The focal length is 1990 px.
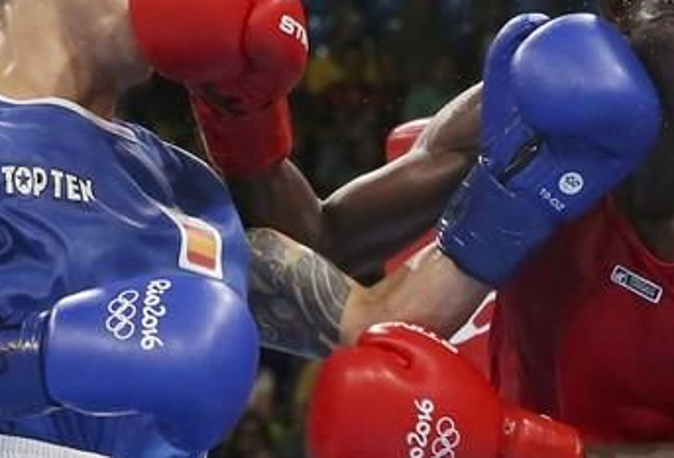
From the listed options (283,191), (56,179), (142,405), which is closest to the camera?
(142,405)

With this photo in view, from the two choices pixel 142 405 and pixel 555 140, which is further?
pixel 555 140

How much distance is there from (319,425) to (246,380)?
29cm

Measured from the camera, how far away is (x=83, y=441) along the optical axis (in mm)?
1965

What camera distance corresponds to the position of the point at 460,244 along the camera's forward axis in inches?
85.2

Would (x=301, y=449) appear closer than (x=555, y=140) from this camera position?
No

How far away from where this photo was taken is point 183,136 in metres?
6.98

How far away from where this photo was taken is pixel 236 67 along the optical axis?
218 centimetres

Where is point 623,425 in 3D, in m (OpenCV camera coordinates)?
(0.31, 0.22, 2.18)

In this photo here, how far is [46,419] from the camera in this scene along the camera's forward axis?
195 centimetres

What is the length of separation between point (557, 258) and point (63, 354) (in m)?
0.70

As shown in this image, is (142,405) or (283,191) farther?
(283,191)

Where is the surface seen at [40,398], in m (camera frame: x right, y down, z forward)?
(-0.26, 0.15, 1.72)

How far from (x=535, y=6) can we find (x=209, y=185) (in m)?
5.19

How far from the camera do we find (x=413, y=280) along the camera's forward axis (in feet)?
7.30

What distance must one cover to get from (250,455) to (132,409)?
4.28m

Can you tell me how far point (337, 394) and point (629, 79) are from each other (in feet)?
1.44

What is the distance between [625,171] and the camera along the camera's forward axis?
6.77 ft

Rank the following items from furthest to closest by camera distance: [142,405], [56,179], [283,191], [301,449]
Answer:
[301,449] → [283,191] → [56,179] → [142,405]

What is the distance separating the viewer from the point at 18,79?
211 cm

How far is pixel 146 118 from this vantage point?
263 inches

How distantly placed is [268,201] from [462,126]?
261 millimetres

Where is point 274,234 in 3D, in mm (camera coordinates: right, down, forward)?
(-75, 7, 2361)
